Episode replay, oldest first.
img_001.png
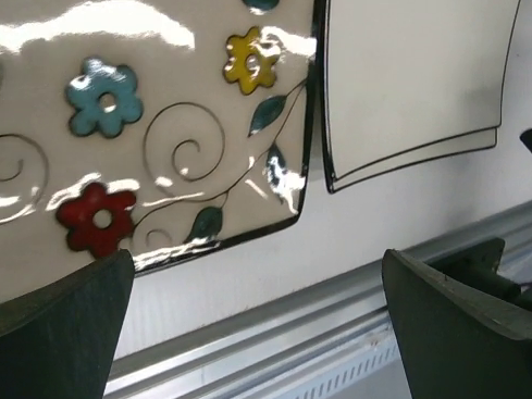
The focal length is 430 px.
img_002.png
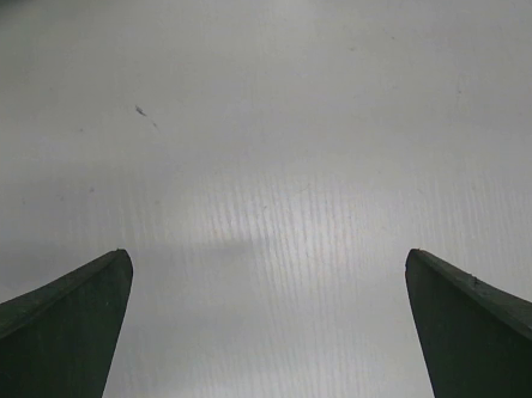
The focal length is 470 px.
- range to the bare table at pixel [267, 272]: 10.8 inches
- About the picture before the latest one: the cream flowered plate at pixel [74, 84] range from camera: 7.2 inches
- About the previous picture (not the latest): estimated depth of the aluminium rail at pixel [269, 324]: 13.4 inches
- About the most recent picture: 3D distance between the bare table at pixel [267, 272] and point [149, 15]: 6.4 inches
